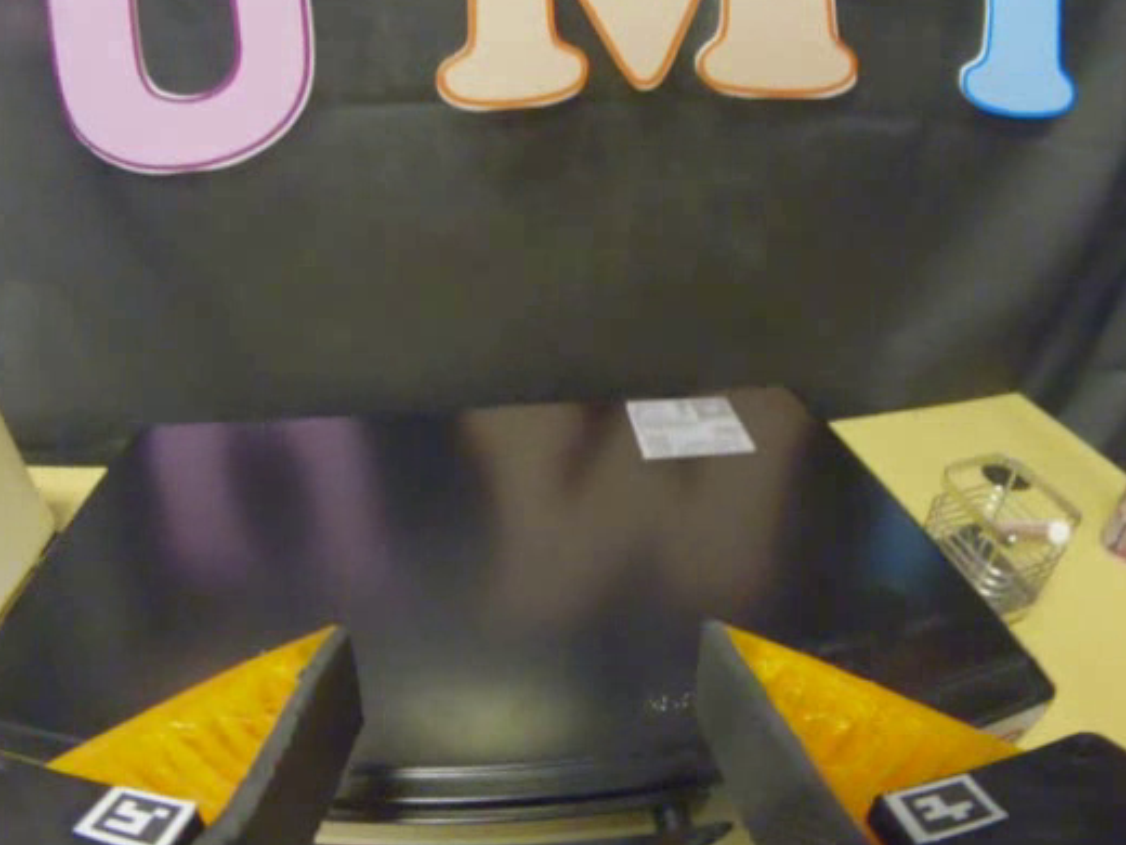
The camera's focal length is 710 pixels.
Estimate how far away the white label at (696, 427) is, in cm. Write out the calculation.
True size ≈ 5.2 cm
Edge pixels: (632, 432), (743, 425)
Size in the image = sqrt((743 - 632)^2 + (432 - 425)^2) = 111 px
Distance from the camera = focal length * true size / size in the image = 710 * 5.2 / 111 = 33.3 cm
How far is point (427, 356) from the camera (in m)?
0.652
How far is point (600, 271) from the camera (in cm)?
62.2
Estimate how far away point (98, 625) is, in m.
0.194
